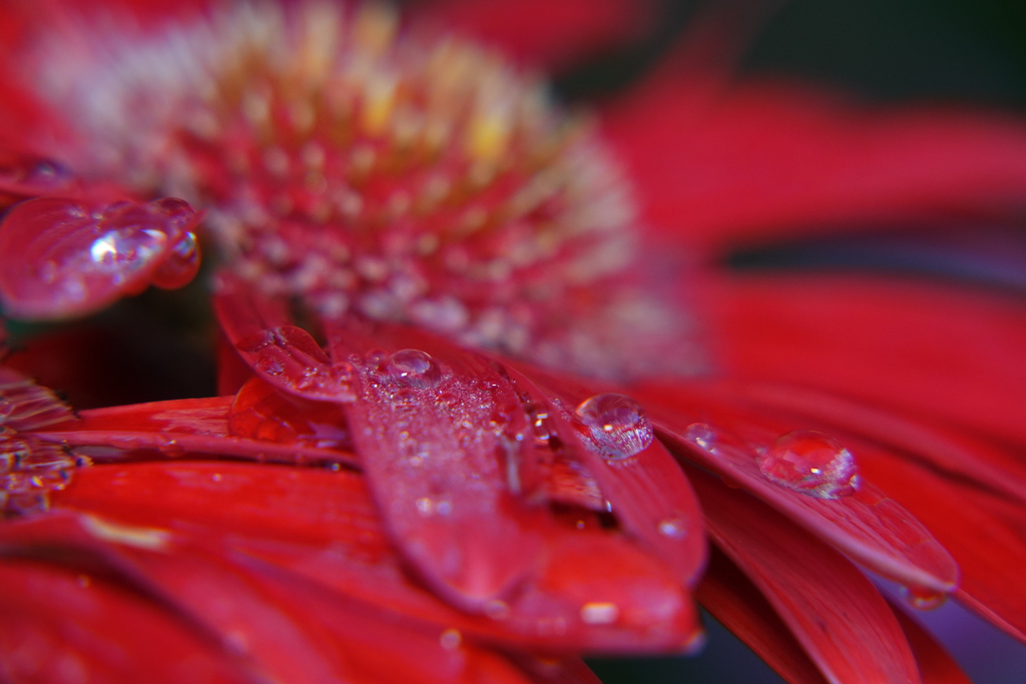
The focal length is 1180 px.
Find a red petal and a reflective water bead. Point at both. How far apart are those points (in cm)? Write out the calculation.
Red petal: pixel (370, 564), depth ≈ 4.5 cm
Reflective water bead: pixel (811, 465), depth ≈ 5.5 cm
Difference across the image ≈ 1.9 cm
Depth difference = 5.5 - 4.5 = 1.0 cm
Straight-line distance = √(difference across the image² + depth difference²) = √(1.9² + 1.0²) = 2.1 cm
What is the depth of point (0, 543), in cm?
4.3
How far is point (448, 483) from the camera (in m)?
0.047
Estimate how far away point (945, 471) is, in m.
0.066
